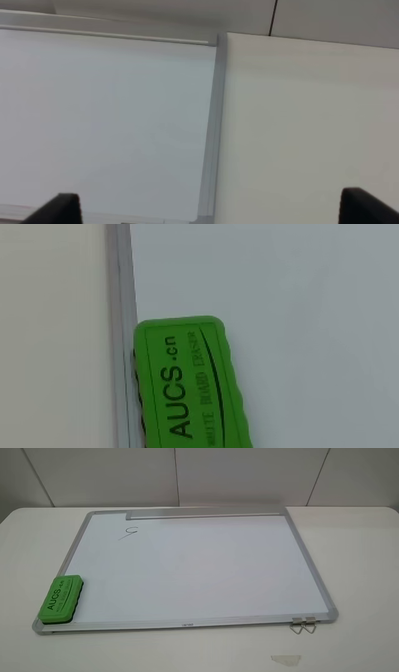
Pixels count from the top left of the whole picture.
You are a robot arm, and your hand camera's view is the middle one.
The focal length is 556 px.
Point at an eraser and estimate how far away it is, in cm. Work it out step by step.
Position in the image: (191, 402)
Opposite edges: (142, 408), (241, 395)
Span in the image = sqrt((241 - 142)^2 + (408 - 395)^2) = 100 px
True span ≈ 6.2 cm
Distance from the camera = focal length * true span / span in the image = 556 * 6.2 / 100 = 34.5 cm
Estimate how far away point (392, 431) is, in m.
0.358
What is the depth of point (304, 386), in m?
0.377
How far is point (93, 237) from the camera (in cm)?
45.9
